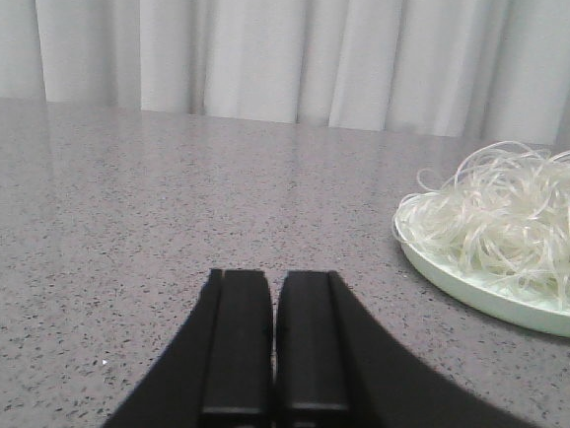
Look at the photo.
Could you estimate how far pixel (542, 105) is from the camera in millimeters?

684 millimetres

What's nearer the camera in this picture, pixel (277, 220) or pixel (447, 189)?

Pixel (447, 189)

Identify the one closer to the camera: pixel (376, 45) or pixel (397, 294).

Pixel (397, 294)

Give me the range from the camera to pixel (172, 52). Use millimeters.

690 millimetres

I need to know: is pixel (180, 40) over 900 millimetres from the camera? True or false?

False

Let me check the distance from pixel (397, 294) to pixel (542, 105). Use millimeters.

522 millimetres

